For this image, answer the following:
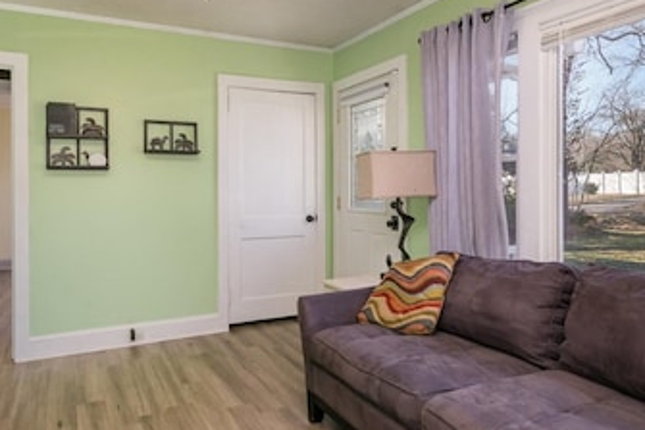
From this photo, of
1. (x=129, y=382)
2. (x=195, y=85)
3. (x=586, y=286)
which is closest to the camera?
(x=586, y=286)

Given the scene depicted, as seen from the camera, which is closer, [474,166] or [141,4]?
[474,166]

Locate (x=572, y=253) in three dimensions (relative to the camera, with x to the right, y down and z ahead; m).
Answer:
(1.35, 0.21, 2.59)

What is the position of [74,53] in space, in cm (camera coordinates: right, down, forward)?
(-182, -119, 366)

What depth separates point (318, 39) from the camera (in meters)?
4.26

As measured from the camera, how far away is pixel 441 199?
10.2ft

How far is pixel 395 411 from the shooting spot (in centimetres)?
180

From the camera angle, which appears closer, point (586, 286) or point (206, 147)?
point (586, 286)

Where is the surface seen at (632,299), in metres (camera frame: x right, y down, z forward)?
(1.11, 0.30, 1.71)

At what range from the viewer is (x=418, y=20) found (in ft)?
11.2

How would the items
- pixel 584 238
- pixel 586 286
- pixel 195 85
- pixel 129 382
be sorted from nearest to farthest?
pixel 586 286, pixel 584 238, pixel 129 382, pixel 195 85

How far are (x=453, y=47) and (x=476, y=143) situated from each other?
0.64 meters

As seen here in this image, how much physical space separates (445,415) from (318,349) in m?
0.91

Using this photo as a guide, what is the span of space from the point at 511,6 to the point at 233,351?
294 cm

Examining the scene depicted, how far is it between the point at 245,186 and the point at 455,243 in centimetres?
203

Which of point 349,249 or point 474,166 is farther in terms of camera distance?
point 349,249

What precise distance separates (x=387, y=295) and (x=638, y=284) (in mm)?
1137

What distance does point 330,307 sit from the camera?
258 centimetres

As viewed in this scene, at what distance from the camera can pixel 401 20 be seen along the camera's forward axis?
11.9ft

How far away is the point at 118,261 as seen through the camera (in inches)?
151

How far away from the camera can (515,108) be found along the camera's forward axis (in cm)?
278

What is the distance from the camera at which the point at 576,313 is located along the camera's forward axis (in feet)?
6.19

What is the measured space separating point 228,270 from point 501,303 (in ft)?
8.54
